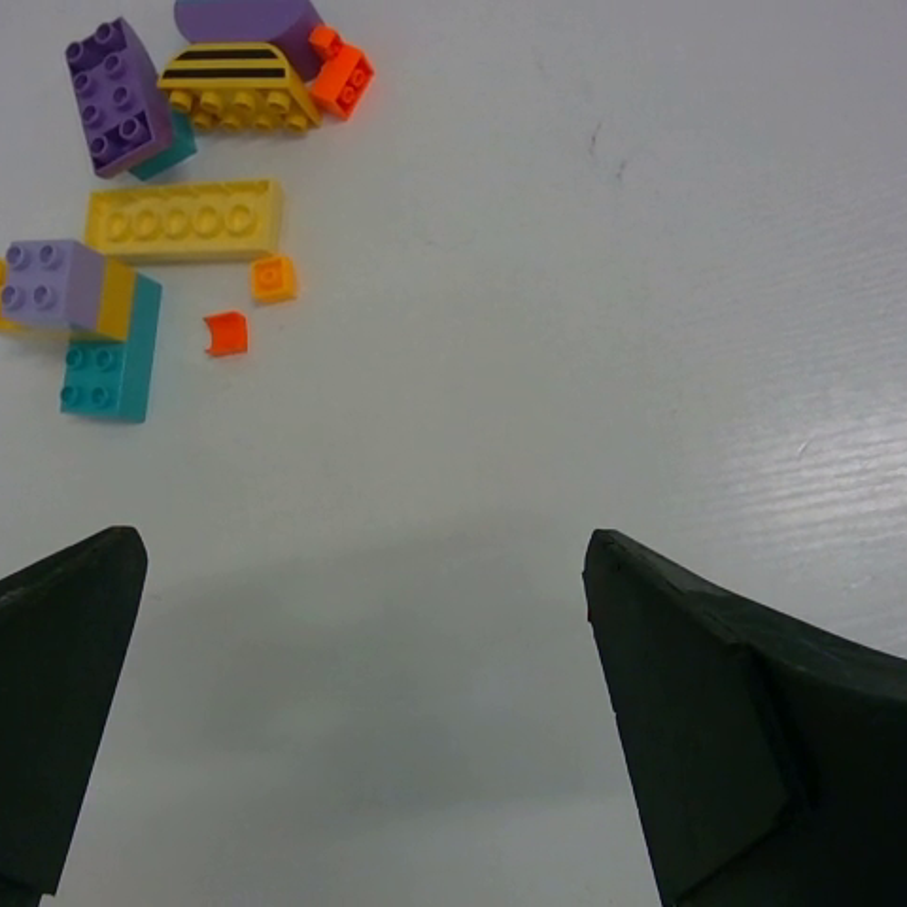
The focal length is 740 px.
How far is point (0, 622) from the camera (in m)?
0.097
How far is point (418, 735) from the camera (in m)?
0.276
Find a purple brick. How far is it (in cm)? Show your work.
Location: (121, 102)
Edges: (80, 109), (156, 84)
Size in pixels = √((156 − 80)² + (109 − 84)²) = 80 px
True size ≈ 3.3 cm
Depth = focal length × true size ÷ size in pixels = 740 × 3.3 ÷ 80 = 30.5 cm
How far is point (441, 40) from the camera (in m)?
0.301
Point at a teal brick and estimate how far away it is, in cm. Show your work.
Location: (108, 376)
Edges: (73, 341), (154, 351)
Size in pixels = √((154 − 73)² + (351 − 341)²) = 82 px
True size ≈ 3.4 cm
Depth = focal length × true size ÷ size in pixels = 740 × 3.4 ÷ 82 = 30.7 cm
